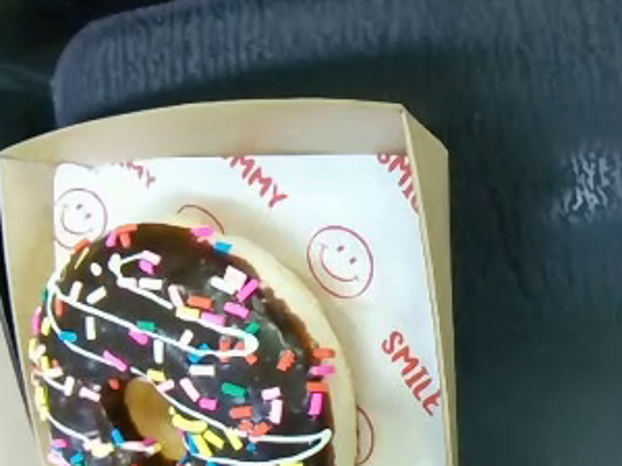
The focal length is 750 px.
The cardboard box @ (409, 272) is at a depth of 160 millimeters.
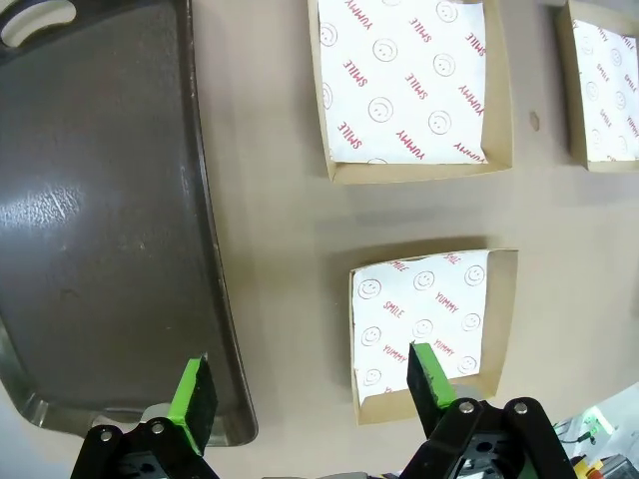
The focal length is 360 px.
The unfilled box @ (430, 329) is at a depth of 288 millimeters.
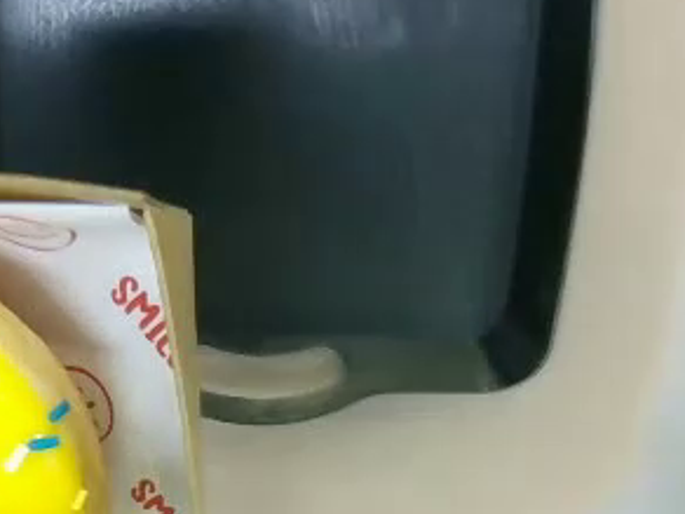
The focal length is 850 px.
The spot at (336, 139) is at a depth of 394 millimeters.
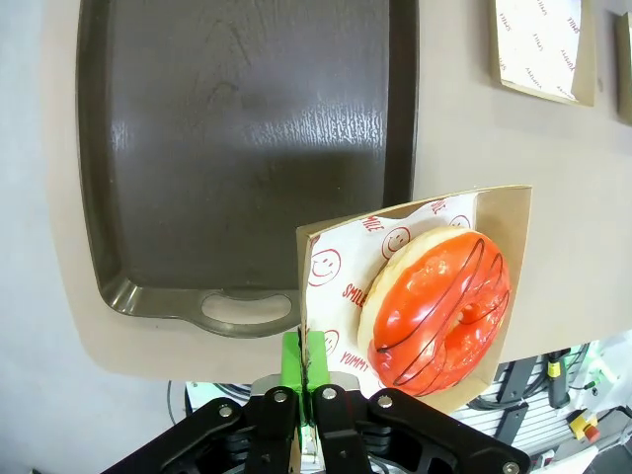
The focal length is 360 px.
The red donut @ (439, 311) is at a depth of 148 millimeters.
